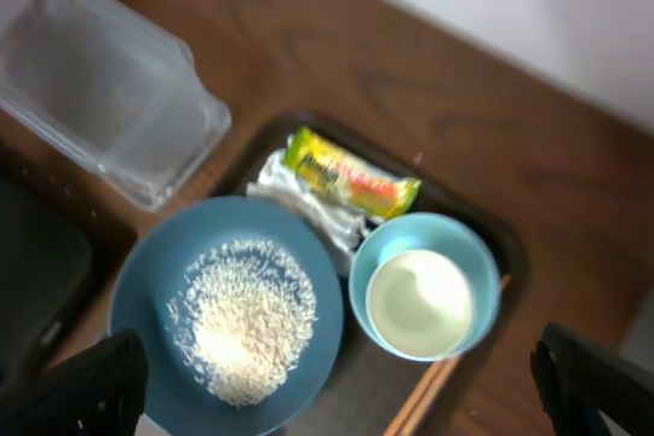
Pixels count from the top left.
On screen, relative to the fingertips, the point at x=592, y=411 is lower.
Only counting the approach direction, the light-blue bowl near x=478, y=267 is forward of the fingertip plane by 20.6 centimetres.
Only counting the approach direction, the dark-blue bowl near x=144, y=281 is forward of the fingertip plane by 23.1 centimetres.
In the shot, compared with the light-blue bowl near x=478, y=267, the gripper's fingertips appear lower.
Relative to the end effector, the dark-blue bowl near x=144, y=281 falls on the left.
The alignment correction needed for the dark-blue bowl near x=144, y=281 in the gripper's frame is 17.7 centimetres to the left and 13.4 centimetres down.
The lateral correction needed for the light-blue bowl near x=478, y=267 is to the right.
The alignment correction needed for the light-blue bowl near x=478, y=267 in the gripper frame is 11.8 centimetres to the right and 10.1 centimetres down.
